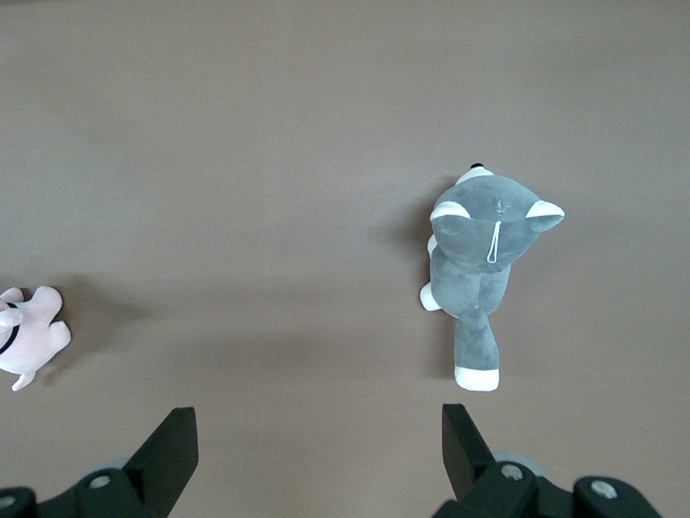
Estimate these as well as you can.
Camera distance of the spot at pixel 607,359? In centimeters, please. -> 60.3 cm.
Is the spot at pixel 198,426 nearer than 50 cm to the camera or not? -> No.
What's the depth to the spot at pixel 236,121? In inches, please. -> 23.4 in.
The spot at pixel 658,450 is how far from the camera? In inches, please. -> 24.0 in.
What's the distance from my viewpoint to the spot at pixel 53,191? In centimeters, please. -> 60.6 cm.
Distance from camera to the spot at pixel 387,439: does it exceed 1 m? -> No.
